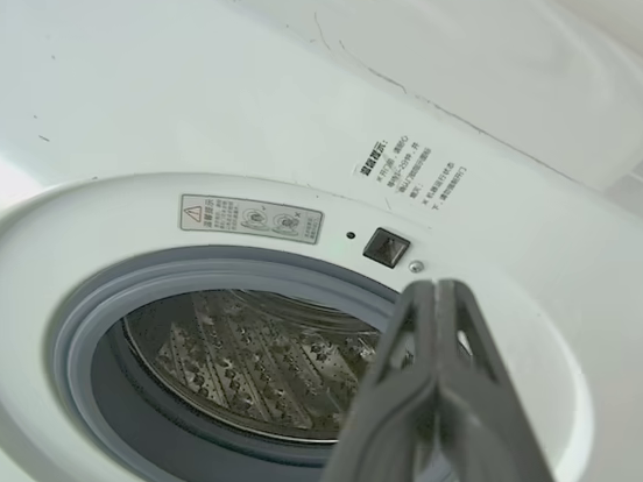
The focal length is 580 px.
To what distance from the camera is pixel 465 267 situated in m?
0.340

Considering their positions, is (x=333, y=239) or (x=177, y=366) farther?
(x=177, y=366)

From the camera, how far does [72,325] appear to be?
0.431 m

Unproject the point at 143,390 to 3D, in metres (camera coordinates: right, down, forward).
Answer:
(-0.165, 0.141, 0.574)

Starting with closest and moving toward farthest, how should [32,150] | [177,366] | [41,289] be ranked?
[32,150] → [41,289] → [177,366]

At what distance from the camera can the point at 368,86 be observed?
0.873 feet

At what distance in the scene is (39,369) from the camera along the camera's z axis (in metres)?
0.476

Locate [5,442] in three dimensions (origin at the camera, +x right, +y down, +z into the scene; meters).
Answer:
(-0.265, 0.172, 0.529)

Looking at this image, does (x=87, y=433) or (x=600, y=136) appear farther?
(x=87, y=433)

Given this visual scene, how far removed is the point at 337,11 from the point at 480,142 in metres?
0.101

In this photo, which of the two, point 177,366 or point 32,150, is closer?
point 32,150

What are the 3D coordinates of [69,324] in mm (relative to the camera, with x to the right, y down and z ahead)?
(-172, 58, 432)

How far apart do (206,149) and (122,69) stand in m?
0.050

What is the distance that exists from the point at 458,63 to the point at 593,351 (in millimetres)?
196

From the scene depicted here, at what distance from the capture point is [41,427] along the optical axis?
0.529 m

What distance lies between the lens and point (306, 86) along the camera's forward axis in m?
0.272

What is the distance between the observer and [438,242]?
1.093ft

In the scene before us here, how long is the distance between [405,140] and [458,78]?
0.059 metres

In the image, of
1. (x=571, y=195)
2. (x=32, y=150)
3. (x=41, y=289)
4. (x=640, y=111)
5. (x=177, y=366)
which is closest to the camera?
(x=571, y=195)

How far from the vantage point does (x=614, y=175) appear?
0.310 meters

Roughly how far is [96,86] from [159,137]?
35 mm

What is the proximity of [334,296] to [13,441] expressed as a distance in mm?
344

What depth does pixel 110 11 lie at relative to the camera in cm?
27.0
